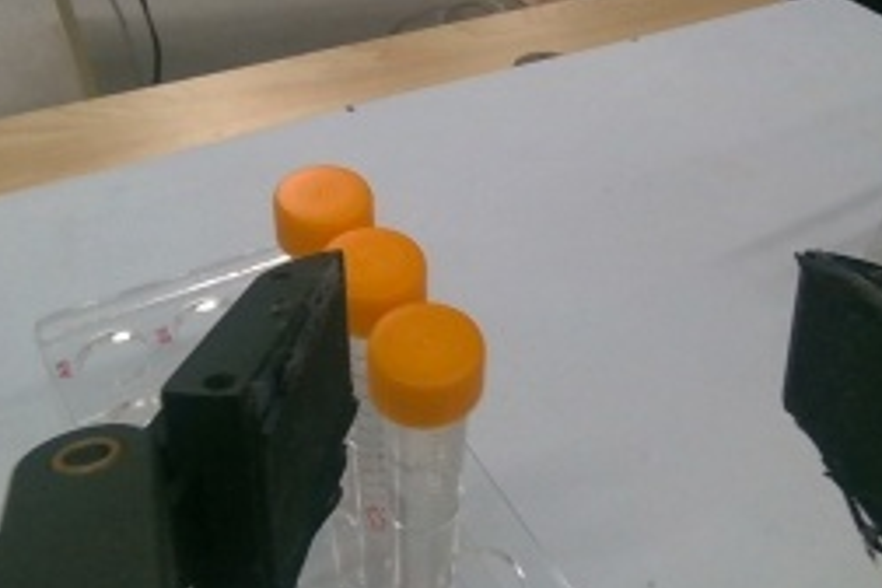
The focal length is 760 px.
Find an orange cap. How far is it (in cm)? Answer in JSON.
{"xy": [425, 355], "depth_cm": 13.0}
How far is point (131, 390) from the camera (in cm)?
18.2
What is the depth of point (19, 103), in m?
1.60
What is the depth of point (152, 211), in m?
0.34
